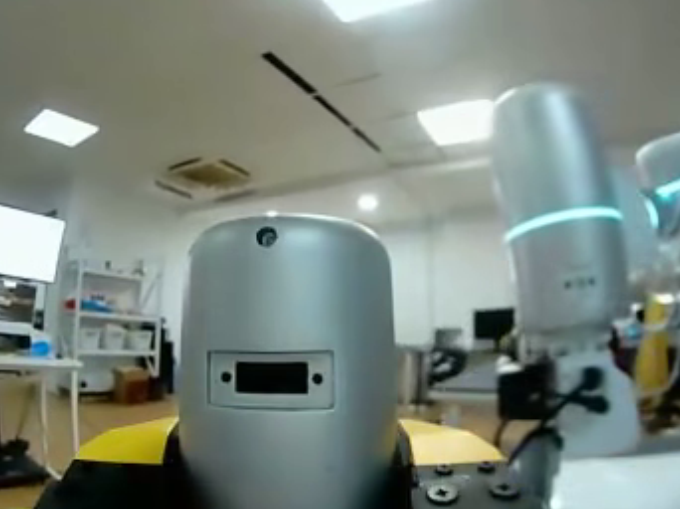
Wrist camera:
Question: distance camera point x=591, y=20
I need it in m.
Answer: 1.931

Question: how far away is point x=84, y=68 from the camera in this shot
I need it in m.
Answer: 2.337

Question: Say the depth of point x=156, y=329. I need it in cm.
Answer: 469.5

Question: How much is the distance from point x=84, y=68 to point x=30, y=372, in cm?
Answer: 205.3

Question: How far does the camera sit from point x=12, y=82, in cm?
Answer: 227.6

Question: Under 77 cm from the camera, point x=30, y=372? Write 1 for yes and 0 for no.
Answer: 0

